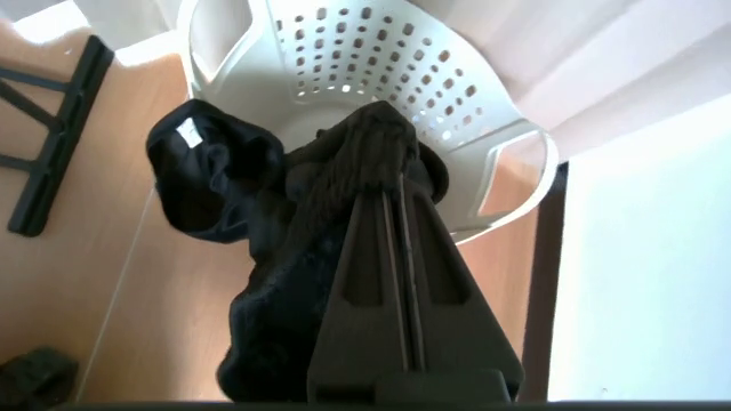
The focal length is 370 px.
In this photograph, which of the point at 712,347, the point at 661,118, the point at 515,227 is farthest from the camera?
the point at 515,227

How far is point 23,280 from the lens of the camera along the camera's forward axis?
65.4cm

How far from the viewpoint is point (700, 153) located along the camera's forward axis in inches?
21.14

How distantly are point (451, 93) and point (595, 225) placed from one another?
1.248 ft

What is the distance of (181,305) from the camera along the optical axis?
69.5 centimetres

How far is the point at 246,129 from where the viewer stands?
1.448ft

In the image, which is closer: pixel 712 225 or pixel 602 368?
pixel 712 225

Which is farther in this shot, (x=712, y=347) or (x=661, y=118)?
(x=661, y=118)

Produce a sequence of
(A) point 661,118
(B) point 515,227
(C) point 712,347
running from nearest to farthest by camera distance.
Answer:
(C) point 712,347
(A) point 661,118
(B) point 515,227

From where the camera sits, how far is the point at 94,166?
717 millimetres

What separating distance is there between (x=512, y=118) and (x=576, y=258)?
0.378 meters

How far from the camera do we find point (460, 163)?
25.01 inches

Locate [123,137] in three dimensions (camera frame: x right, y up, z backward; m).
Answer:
(-0.477, 0.134, -0.739)

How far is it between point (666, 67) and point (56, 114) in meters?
1.026

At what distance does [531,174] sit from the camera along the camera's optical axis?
34.68 inches

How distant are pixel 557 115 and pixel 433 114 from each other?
0.731 feet

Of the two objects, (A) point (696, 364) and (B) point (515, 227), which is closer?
(A) point (696, 364)

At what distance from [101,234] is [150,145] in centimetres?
38.2

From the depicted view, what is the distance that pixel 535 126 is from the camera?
0.474m

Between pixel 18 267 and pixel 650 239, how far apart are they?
42.40 inches

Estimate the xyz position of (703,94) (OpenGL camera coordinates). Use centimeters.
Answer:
(47.8, 15.5, -51.6)

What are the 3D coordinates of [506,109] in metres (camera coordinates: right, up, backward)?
(0.205, 0.136, -0.528)

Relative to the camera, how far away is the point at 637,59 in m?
0.503
